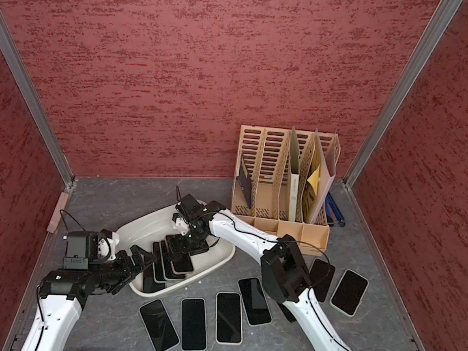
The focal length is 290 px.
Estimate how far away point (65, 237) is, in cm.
59.8
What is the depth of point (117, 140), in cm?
112.2
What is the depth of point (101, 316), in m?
0.88
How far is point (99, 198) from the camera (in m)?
1.17
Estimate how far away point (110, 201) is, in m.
1.16
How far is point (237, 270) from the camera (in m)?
0.98
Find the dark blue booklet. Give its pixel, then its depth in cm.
(244, 179), 113.5 cm
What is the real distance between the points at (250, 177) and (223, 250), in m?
0.35
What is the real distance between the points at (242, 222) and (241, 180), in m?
0.35
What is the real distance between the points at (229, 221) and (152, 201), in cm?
52.0
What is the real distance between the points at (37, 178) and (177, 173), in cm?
53.3
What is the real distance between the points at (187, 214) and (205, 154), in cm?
41.8
